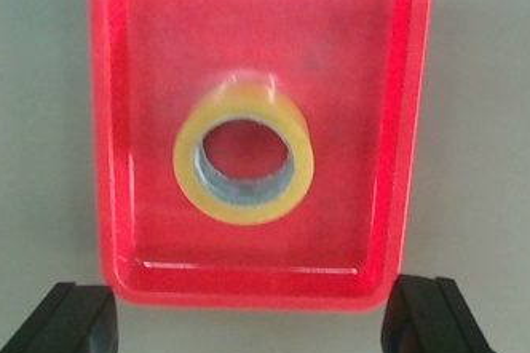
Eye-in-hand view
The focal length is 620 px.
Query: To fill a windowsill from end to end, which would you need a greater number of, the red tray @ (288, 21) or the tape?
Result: the tape
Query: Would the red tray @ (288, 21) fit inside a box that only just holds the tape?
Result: no
